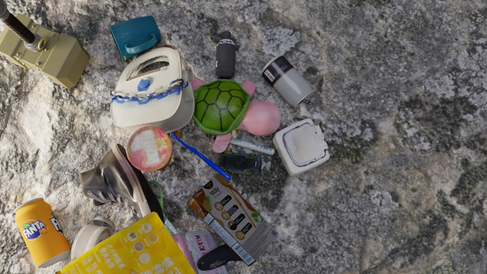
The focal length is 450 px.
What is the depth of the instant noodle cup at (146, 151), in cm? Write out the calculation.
Endpoints: (126, 149), (172, 149)
True size ≈ 10.3 cm
Size in the image = 172 - 126 = 46 px
Depth = focal length * true size / size in the image = 450 * 10.3 / 46 = 100.8 cm
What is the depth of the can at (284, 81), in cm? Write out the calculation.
Endpoints: (269, 61), (309, 102)
True size ≈ 13.0 cm
Size in the image = sqrt((309 - 269)^2 + (102 - 61)^2) = 57 px
Depth = focal length * true size / size in the image = 450 * 13.0 / 57 = 102.6 cm
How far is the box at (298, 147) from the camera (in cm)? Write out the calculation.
Endpoints: (279, 156), (324, 135)
True size ≈ 10.9 cm
Size in the image = sqrt((324 - 279)^2 + (156 - 135)^2) = 50 px
Depth = focal length * true size / size in the image = 450 * 10.9 / 50 = 98.1 cm
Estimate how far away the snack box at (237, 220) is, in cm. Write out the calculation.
Endpoints: (201, 187), (263, 251)
True size ≈ 19.2 cm
Size in the image = sqrt((263 - 201)^2 + (251 - 187)^2) = 89 px
Depth = focal length * true size / size in the image = 450 * 19.2 / 89 = 97.1 cm
